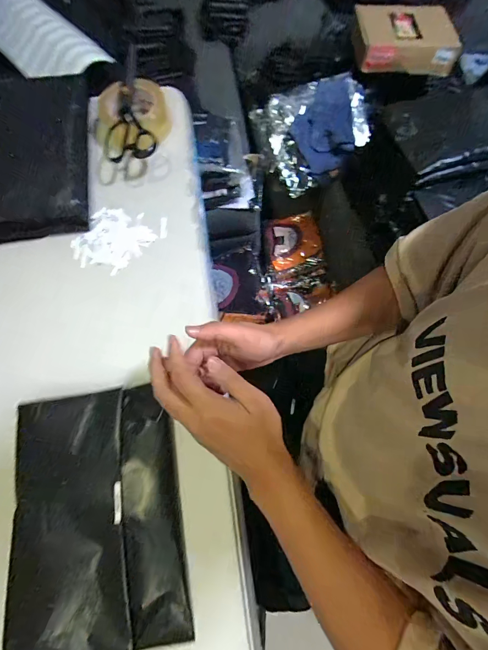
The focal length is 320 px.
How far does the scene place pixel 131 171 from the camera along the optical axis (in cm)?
52.8

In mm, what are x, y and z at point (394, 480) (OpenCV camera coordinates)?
(147, 148, 314)

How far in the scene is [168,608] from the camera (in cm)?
38.0

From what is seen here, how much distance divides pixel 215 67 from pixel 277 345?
105.1 centimetres

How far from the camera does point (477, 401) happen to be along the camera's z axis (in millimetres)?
233

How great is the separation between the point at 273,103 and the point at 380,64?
0.320 meters

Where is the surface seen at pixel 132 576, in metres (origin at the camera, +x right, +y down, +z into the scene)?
(-0.120, 0.274, 0.384)

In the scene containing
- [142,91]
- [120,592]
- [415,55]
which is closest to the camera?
[120,592]

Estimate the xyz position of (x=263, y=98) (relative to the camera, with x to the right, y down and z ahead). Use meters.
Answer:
(0.088, -0.994, 1.309)

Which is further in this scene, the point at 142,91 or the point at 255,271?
the point at 255,271

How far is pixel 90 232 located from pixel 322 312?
1.293ft

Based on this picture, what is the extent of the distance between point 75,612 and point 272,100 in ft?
3.729

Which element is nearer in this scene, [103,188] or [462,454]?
[462,454]

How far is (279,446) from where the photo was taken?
34.0 cm

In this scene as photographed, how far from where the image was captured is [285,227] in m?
1.080

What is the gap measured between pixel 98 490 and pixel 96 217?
396mm

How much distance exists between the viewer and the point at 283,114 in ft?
2.941

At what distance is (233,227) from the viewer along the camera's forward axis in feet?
3.243

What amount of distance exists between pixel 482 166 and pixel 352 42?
65.8 cm

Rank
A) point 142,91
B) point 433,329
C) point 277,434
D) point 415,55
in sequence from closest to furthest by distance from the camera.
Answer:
1. point 433,329
2. point 277,434
3. point 142,91
4. point 415,55

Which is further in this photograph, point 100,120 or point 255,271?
point 255,271

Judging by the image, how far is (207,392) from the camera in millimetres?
333

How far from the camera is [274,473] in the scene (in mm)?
334
